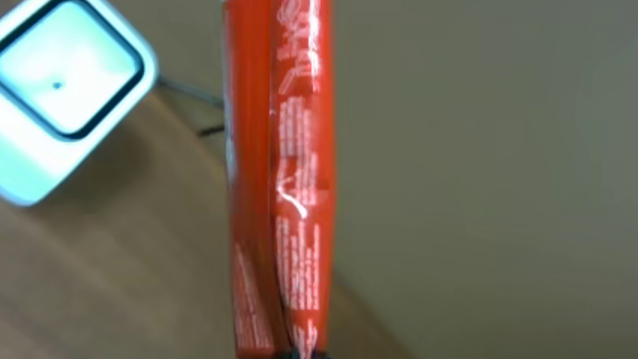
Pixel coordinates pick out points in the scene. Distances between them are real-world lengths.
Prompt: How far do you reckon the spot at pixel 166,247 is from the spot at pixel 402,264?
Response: approximately 237 millimeters

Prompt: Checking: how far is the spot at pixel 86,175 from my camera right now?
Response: approximately 370 millimeters

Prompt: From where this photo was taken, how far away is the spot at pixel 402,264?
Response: approximately 502 millimeters

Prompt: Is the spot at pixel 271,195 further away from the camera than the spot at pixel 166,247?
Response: no

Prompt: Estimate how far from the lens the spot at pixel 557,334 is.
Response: approximately 497 millimeters

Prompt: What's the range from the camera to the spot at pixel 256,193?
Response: approximately 85 millimeters

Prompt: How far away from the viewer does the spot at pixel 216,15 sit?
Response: approximately 381 millimeters

